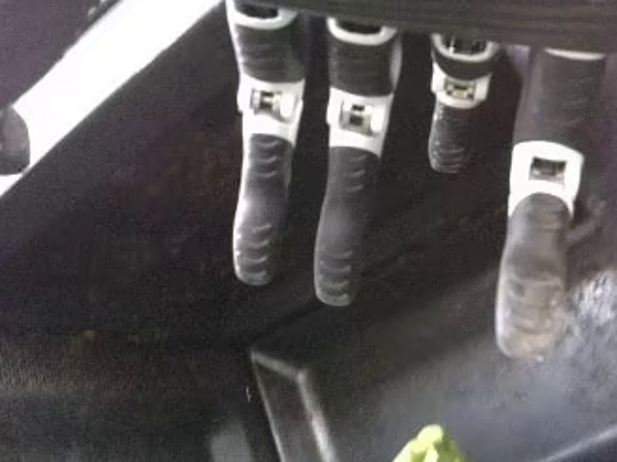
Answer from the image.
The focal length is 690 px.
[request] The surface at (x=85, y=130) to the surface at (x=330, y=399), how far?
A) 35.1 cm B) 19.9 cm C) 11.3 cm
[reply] A) 35.1 cm
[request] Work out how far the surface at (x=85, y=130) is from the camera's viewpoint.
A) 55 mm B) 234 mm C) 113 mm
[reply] B) 234 mm
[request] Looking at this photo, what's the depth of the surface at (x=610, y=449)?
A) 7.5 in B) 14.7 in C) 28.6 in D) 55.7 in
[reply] B) 14.7 in
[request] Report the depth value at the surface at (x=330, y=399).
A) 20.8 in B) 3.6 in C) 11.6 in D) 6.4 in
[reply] A) 20.8 in
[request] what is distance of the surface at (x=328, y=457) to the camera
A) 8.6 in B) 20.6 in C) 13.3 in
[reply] B) 20.6 in
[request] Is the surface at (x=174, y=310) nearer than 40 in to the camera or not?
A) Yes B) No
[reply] A) Yes
